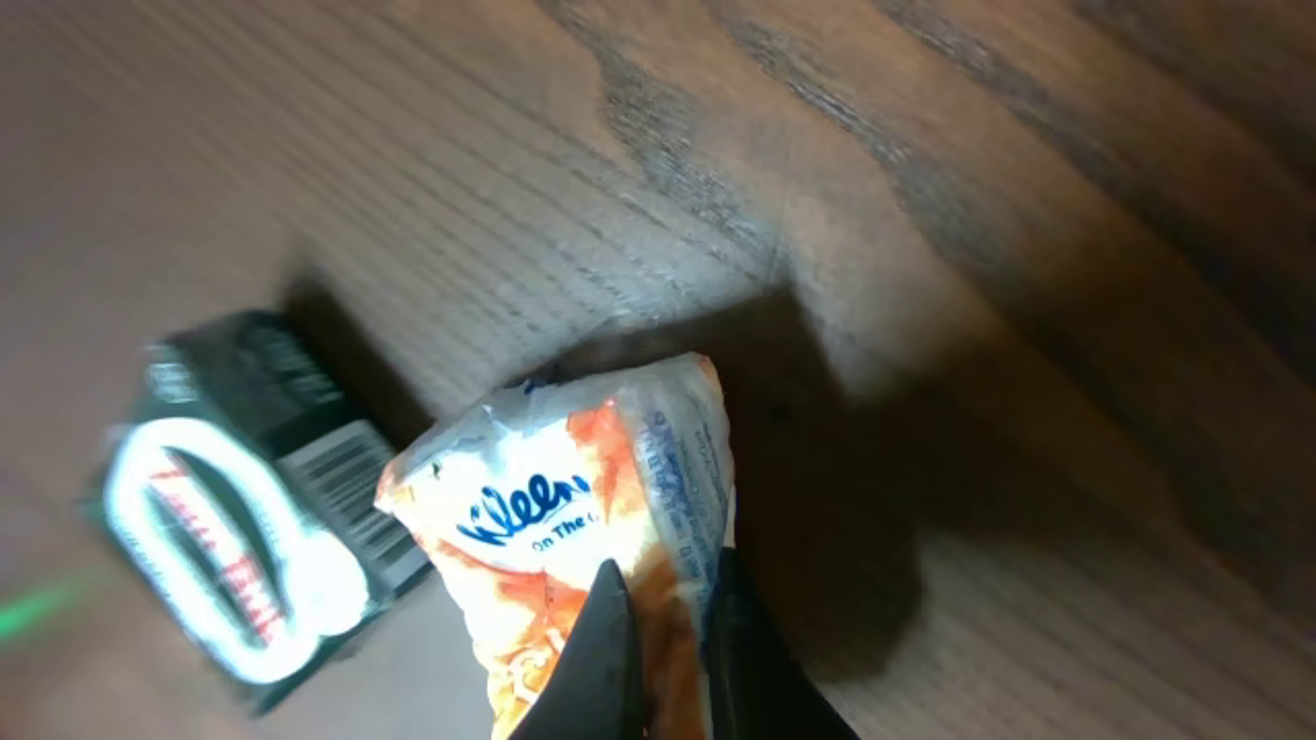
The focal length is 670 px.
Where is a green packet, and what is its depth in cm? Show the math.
Location: (231, 504)
Endpoints: (145, 372), (362, 627)
Span in pixels = √((362 - 145)² + (627 - 372)²) = 335 px
True span ≈ 6.1 cm
Distance = focal length · true span / span in pixels = 670 · 6.1 / 335 = 12.2 cm
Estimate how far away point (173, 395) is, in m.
0.119
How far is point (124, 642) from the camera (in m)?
0.210
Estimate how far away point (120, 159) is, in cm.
14.4
